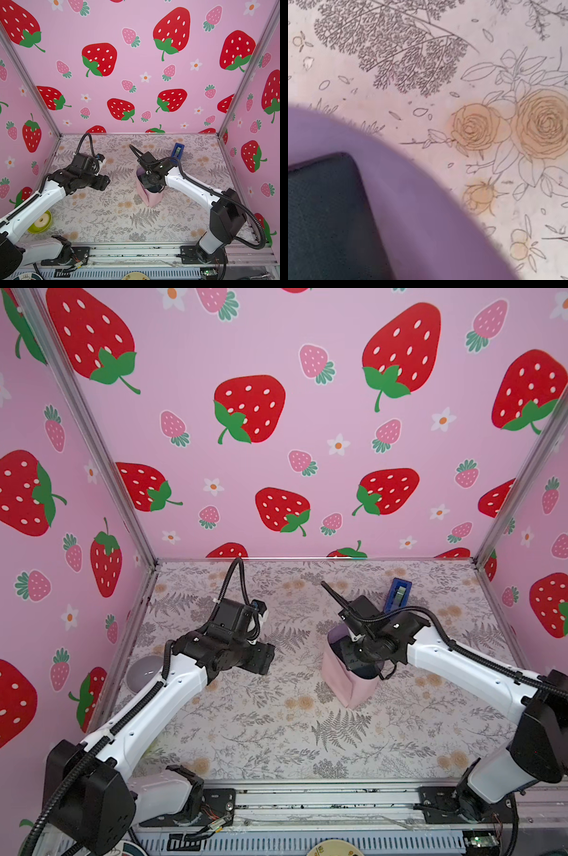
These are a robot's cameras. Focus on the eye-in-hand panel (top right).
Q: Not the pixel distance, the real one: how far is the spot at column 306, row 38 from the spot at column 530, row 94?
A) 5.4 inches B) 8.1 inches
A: A
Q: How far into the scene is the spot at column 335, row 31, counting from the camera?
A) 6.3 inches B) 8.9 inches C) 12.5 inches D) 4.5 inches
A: B
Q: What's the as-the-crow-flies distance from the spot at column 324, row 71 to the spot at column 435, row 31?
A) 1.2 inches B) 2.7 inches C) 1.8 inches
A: B
